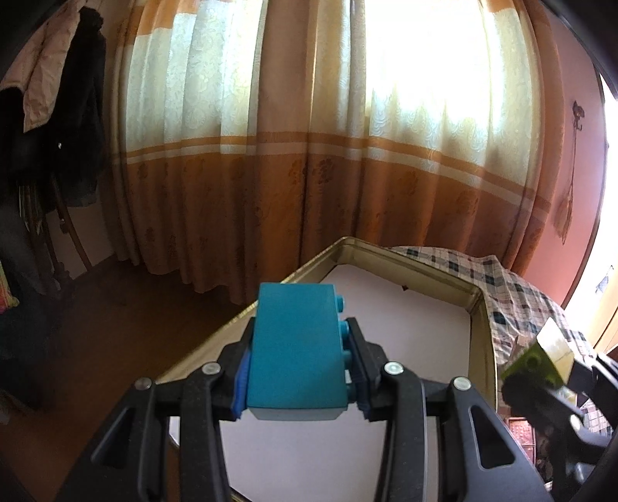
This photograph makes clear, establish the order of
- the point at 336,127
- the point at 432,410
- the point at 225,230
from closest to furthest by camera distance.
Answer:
the point at 432,410
the point at 336,127
the point at 225,230

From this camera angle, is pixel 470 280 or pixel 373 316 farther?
pixel 470 280

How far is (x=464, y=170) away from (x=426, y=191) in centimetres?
14.1

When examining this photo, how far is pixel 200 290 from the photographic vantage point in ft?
3.576

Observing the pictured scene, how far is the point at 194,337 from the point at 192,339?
0.043ft

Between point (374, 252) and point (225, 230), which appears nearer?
point (374, 252)

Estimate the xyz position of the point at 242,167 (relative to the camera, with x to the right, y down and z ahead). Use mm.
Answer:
(-199, -323, 724)

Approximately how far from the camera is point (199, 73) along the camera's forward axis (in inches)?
23.91

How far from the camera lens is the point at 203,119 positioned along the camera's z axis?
706mm

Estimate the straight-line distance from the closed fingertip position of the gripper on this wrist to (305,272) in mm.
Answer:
112

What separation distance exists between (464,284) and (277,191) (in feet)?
1.801

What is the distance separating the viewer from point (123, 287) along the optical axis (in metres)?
1.117

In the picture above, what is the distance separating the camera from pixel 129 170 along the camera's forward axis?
888 millimetres

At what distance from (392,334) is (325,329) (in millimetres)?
150

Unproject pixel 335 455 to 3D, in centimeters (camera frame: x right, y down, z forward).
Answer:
(2.2, 12.6, 11.7)

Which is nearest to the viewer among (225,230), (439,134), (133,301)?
(439,134)

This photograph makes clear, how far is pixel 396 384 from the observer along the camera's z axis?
68 millimetres

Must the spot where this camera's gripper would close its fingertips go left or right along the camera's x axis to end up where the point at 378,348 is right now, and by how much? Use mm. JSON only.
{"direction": "right", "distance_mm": 32}

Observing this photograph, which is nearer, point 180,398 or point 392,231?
point 180,398

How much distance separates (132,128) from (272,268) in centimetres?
100.1

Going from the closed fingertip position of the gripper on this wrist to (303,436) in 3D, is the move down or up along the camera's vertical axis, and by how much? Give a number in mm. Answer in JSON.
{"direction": "down", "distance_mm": 82}

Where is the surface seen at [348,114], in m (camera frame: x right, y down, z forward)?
(0.130, -0.417, 0.551)

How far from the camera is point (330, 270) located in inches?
11.81

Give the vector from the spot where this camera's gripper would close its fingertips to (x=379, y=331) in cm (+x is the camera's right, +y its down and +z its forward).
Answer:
(7.7, 3.2, 9.1)

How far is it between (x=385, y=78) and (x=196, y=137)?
68.5cm

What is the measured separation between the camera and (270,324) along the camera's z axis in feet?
0.328

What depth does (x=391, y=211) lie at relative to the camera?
66.1 cm
